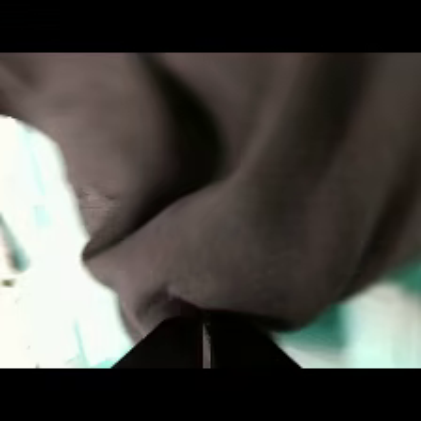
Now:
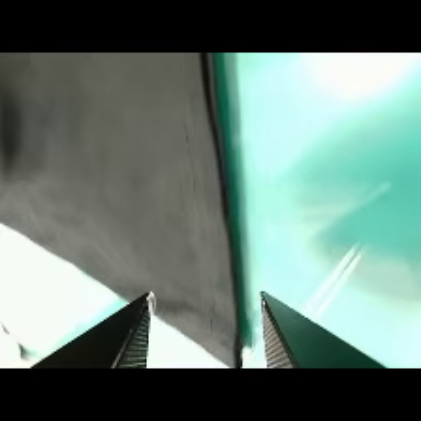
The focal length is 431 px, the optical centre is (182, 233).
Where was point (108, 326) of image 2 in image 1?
on the gripper
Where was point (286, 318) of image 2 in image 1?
on the gripper
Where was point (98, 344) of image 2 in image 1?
on the gripper
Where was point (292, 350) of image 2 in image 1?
on the gripper
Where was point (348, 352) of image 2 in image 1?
on the gripper
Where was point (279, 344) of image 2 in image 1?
on the gripper
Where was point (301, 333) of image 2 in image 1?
on the gripper
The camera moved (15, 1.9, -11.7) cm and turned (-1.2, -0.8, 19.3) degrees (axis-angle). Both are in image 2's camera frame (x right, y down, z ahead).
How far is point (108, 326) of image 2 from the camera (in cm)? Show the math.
Match in image 1: it moves with the camera, so can't triangulate
Depth by eye ≈ 15.9 cm
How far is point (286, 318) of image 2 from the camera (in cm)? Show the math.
Match in image 1: it moves with the camera, so can't triangulate
Depth by eye ≈ 15.9 cm
